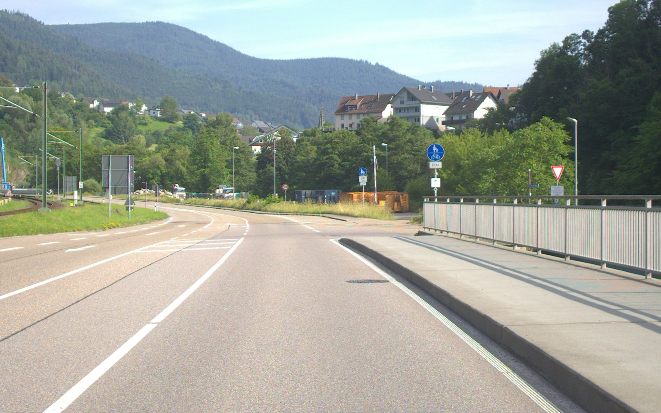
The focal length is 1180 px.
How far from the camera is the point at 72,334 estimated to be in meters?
12.5

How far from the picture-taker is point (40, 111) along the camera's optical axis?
6632 centimetres

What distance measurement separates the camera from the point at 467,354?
11040mm

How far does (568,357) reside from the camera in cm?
950

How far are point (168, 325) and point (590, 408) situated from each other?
252 inches

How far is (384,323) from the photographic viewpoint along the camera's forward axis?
13.8m

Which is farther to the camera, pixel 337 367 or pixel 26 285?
pixel 26 285

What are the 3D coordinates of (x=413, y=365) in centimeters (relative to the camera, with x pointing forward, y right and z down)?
(1045, 76, 144)

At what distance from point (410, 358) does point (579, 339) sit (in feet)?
5.06

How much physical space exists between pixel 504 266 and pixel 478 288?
4.85 m

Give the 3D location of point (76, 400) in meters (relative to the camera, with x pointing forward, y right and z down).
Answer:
(8.56, -1.83, 1.43)

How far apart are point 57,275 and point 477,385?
13.8 metres

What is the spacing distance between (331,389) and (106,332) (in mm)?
4398

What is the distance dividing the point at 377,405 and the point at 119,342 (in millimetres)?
4349

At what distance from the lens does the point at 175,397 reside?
28.5ft

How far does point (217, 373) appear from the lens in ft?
32.6

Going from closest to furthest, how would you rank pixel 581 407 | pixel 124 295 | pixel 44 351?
pixel 581 407 → pixel 44 351 → pixel 124 295

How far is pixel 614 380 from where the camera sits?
27.5 ft

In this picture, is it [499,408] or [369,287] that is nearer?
[499,408]

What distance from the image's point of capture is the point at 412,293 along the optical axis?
18.0 meters

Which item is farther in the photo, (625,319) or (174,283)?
(174,283)

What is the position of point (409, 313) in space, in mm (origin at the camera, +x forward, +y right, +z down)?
(15019, 1030, 1402)

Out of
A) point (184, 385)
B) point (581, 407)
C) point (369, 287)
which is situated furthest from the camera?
point (369, 287)
